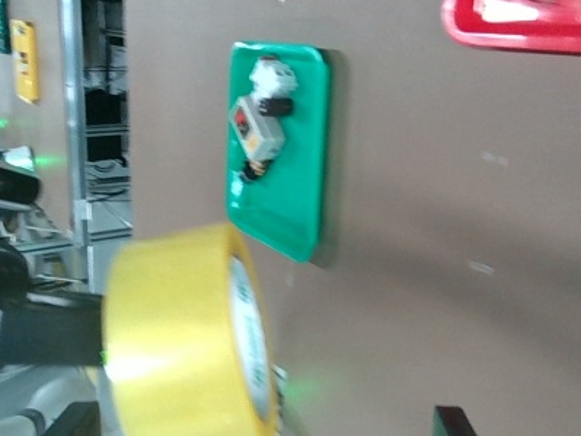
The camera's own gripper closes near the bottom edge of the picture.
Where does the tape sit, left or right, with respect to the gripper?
Easy: left.
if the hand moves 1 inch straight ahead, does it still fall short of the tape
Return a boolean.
True
